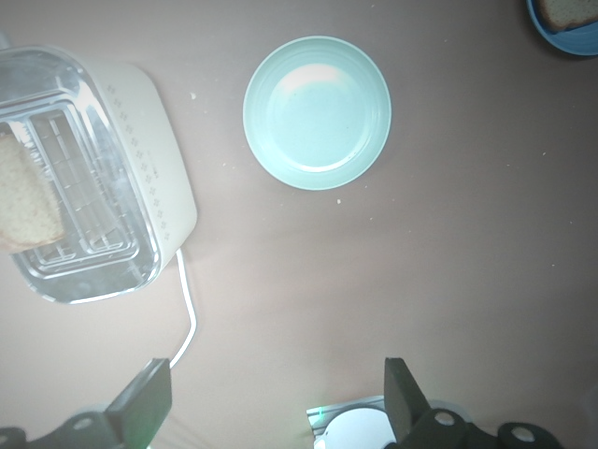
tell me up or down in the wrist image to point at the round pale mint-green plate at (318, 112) Up.
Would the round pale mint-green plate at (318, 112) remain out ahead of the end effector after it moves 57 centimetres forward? No.
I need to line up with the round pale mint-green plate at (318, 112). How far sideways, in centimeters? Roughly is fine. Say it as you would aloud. Three centimetres right.
